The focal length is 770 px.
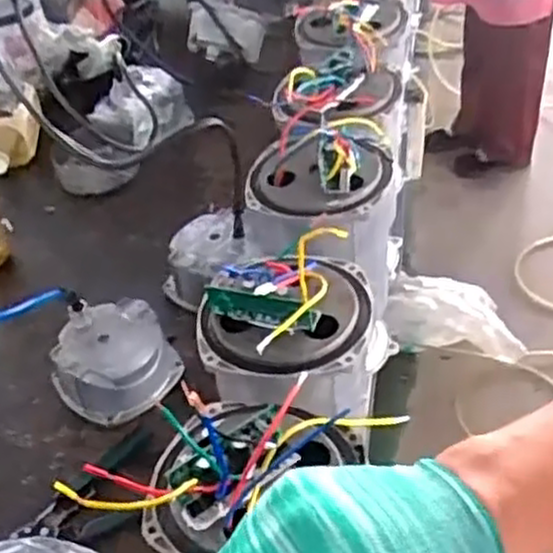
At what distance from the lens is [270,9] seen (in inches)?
63.08

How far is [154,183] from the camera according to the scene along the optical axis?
119.0 centimetres

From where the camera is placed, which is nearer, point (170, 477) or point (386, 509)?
point (386, 509)

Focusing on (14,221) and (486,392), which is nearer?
(14,221)

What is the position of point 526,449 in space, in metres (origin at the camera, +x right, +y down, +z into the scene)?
(0.109, 0.076, 0.338)

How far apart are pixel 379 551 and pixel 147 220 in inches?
37.27

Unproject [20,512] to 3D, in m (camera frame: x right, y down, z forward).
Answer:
(-0.258, 0.237, 0.736)

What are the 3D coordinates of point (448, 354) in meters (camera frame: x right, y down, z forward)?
(0.429, 0.200, 1.956)

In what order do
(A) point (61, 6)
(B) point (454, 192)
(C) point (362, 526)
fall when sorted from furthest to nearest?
(B) point (454, 192) → (A) point (61, 6) → (C) point (362, 526)

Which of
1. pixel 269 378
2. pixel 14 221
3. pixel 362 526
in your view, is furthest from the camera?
pixel 14 221

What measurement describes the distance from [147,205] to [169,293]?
0.24 m

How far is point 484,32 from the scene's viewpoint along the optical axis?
7.881ft

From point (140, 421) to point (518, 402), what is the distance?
1294 millimetres

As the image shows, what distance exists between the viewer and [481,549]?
0.997 ft

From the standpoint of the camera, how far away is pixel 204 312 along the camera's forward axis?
23.49 inches

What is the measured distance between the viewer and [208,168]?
3.959 ft

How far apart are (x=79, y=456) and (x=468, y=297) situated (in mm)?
1265

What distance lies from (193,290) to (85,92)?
20.80 inches

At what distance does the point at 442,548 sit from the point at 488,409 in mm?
1666

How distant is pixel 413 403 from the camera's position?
1.90 metres

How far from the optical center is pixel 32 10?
141.4 centimetres

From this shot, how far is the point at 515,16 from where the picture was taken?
7.667ft

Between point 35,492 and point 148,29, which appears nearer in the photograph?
point 35,492
